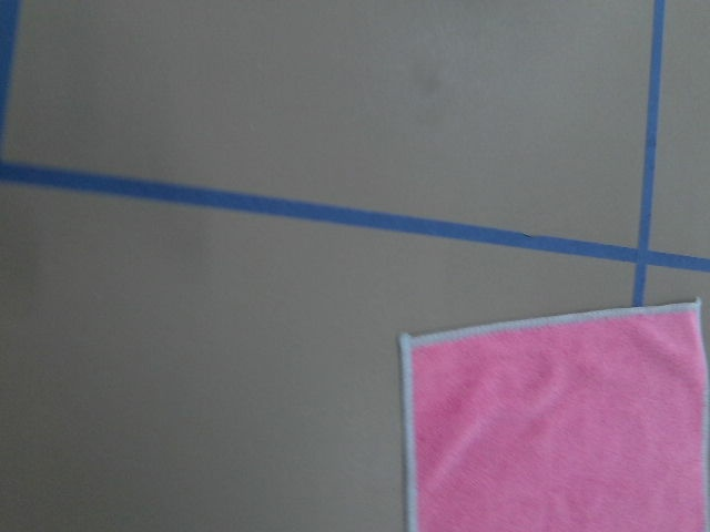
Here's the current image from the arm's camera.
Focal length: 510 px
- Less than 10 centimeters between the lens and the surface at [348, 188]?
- No
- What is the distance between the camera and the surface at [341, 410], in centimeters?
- 30.6 centimeters
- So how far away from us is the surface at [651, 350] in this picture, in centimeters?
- 37.3 centimeters
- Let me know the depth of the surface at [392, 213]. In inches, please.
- 12.4 inches
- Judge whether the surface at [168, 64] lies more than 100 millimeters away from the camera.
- Yes
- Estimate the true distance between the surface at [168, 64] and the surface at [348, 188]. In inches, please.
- 4.7 inches
